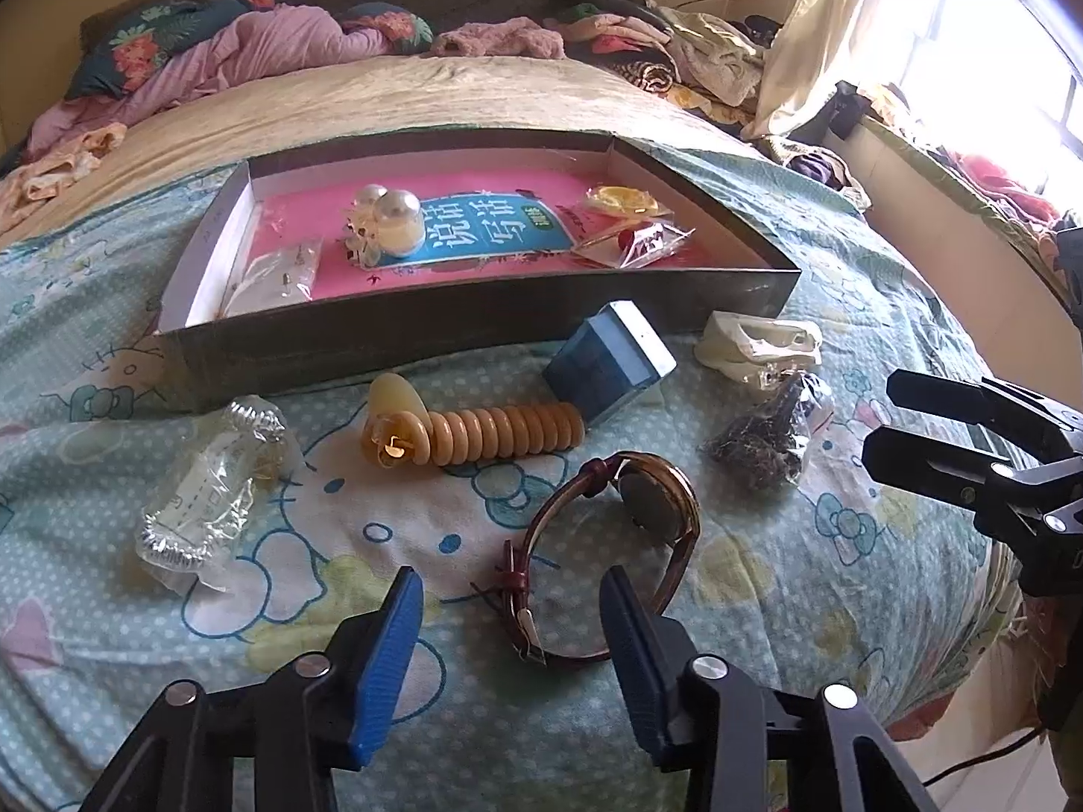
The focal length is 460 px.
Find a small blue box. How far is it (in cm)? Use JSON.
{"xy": [614, 355], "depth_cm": 14.4}
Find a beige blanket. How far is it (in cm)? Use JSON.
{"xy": [379, 93], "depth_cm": 52.7}
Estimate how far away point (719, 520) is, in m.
0.16
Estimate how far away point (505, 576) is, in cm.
13.0
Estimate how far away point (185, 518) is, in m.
0.12
